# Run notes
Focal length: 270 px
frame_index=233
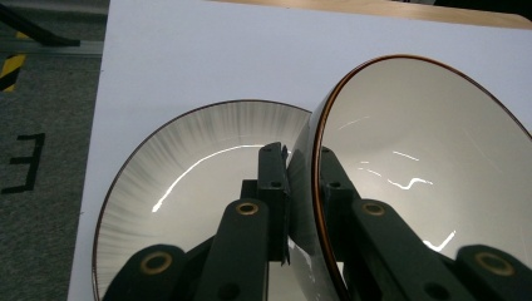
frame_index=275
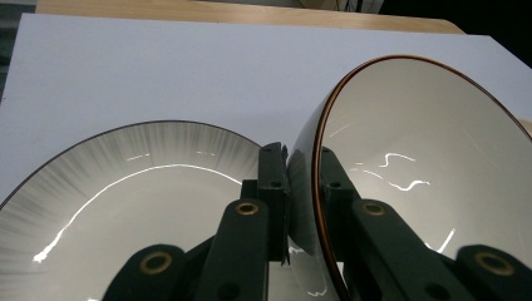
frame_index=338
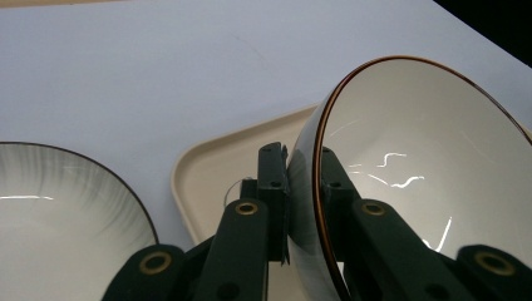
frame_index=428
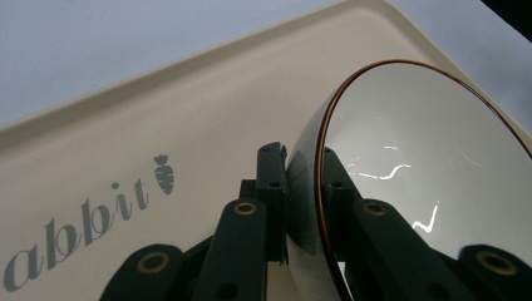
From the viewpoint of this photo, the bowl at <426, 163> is 12.6 centimetres away.
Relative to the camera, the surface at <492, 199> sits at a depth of 11.0 centimetres.
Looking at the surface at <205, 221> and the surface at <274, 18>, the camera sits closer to the surface at <205, 221>.
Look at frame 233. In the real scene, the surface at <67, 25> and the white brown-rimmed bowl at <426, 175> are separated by 139.6 centimetres, point to point.
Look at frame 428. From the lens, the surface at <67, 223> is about 11.0 centimetres away.
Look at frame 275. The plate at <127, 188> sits 18.8 centimetres from the camera.
